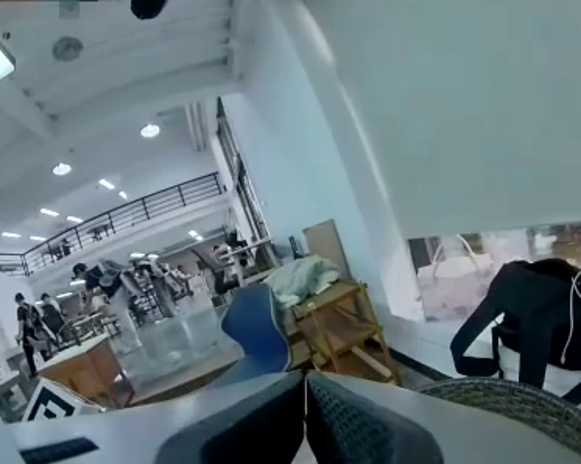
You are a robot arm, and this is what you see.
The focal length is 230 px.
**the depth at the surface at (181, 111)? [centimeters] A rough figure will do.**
586 cm

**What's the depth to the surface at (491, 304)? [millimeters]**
484 mm

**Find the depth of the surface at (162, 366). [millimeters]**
1961 mm

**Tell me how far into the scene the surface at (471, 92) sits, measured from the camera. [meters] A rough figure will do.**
0.64 m

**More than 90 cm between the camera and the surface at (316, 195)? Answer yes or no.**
Yes

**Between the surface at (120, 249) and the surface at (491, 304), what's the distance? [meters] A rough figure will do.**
8.07 m

